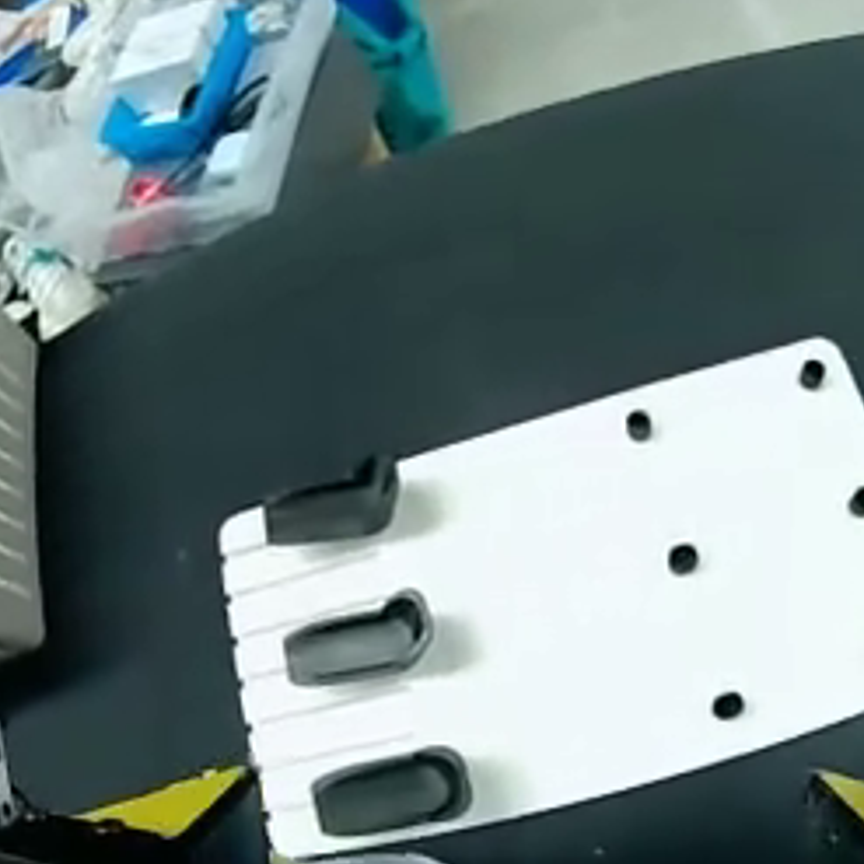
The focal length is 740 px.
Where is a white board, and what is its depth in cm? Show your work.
Pixel: (582, 673)
Edges: (515, 429), (629, 789)
Size in the image = sqrt((629 - 515)**2 + (789 - 429)**2) = 378 px
Physical size ~ 15.9 cm
Depth = focal length * physical size / size in the image = 740 * 15.9 / 378 = 31.1 cm
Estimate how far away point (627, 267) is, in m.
0.348
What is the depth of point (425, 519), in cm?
31.7
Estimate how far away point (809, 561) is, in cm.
28.5
